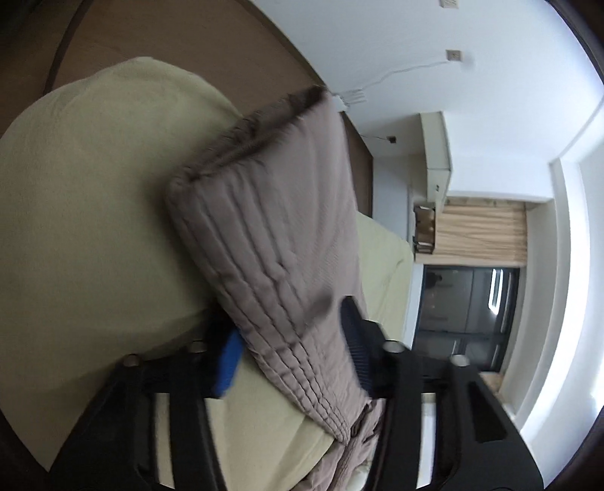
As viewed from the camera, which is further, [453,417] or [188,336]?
[188,336]

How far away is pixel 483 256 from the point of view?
7.008 ft

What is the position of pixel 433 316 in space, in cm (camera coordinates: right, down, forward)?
(179.2, 87.3, 262.1)

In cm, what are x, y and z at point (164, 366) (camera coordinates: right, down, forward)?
(-4.3, 3.8, 6.1)

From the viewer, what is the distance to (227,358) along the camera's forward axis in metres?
0.074

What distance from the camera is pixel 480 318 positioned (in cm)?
227.2

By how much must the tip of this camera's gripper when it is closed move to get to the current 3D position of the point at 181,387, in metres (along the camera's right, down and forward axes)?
(-0.033, 0.005, -0.077)

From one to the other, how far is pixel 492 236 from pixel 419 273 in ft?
3.545

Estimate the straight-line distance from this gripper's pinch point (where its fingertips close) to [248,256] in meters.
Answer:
0.065

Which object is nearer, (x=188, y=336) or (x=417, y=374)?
(x=417, y=374)

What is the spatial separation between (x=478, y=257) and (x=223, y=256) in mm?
3014

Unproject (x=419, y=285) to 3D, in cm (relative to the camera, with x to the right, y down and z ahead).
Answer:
(155.4, 44.6, 265.9)

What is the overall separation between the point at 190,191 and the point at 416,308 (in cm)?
316.7

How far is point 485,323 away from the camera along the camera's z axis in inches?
87.85

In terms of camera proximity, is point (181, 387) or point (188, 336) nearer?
point (181, 387)

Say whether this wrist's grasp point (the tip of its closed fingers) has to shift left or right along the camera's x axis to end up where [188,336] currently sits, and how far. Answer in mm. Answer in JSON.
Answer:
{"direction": "left", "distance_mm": 42}

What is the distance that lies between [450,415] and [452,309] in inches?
126.73

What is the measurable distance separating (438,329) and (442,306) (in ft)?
1.036

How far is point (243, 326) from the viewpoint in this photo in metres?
0.088

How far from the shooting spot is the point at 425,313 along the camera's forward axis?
8.796 feet

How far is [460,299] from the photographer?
2437mm

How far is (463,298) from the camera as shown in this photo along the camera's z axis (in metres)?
2.413

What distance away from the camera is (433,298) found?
8.617 feet

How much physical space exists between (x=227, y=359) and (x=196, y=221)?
0.047 metres
